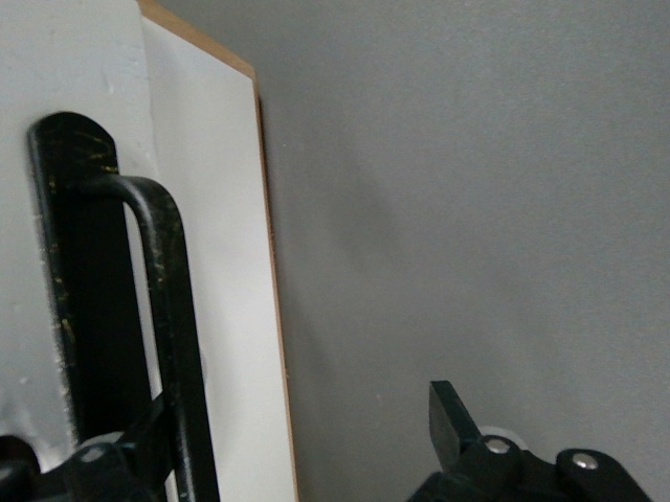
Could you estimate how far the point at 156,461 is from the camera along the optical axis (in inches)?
4.77

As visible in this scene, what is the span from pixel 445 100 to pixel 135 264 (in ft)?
0.633

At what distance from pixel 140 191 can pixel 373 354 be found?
0.650 feet

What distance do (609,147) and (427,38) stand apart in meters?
0.121

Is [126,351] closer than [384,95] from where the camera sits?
Yes

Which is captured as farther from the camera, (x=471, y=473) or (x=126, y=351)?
(x=126, y=351)

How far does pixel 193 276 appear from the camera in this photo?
0.199 metres

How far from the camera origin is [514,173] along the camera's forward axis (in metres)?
0.236

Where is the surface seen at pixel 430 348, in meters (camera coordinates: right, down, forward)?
(0.060, 0.061, 0.263)

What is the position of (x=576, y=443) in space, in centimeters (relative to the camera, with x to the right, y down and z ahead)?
(14.4, 11.4, 24.3)

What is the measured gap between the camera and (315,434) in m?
0.295

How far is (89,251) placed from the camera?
5.24 inches

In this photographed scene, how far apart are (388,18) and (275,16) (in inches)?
3.01

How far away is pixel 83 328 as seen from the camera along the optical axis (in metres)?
0.129

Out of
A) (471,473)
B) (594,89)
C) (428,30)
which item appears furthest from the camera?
(428,30)

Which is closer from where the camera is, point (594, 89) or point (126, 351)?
point (126, 351)

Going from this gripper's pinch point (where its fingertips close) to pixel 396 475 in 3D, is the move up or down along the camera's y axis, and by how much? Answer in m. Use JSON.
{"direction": "down", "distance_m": 0.091}

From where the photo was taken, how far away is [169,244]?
0.377ft

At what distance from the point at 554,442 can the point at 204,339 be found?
0.217 m

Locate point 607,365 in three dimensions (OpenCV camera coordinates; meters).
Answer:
(0.156, 0.064, 0.233)

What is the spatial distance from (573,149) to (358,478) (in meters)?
0.257

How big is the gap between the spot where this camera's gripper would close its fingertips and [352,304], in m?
0.116

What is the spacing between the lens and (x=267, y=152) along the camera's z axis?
0.920ft

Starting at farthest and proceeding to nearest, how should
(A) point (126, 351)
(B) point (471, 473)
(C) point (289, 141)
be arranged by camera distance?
(C) point (289, 141) → (A) point (126, 351) → (B) point (471, 473)

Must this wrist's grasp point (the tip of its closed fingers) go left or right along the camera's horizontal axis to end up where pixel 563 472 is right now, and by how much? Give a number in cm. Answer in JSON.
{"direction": "right", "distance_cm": 6.3}

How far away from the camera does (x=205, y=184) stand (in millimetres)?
211

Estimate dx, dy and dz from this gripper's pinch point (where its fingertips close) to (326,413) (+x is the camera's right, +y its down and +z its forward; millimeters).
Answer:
(2, 52, 127)
